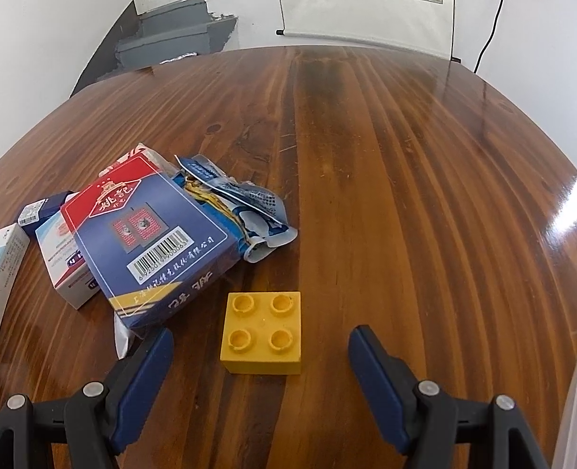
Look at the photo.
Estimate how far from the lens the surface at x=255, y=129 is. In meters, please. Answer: It's 0.261 m away.
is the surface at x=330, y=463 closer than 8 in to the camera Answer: yes
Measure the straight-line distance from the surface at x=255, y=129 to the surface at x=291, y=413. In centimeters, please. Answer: It comes to 23.4 cm.
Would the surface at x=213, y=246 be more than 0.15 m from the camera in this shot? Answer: no
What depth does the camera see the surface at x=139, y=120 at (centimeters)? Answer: The camera is 31.7 cm from the surface at x=139, y=120.
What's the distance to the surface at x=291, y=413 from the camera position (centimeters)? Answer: About 10.3 cm.
